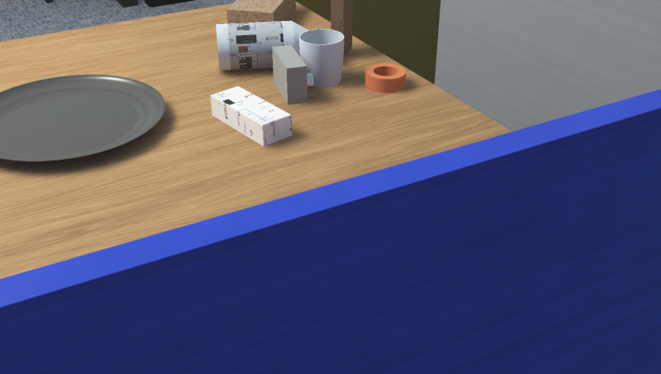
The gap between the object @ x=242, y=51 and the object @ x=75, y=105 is 10.0 cm.
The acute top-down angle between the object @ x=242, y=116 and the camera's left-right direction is 50°.
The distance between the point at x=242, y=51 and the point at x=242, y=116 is 16.9 cm.
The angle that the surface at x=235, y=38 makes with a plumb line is 41°.
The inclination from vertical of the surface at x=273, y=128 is 0°.
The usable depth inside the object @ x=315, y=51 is 5.0 cm.
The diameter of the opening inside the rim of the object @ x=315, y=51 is 5.5 cm.
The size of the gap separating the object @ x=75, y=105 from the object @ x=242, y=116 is 5.3 cm.
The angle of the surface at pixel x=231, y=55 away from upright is 2°.
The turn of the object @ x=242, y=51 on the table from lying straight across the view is 8°.
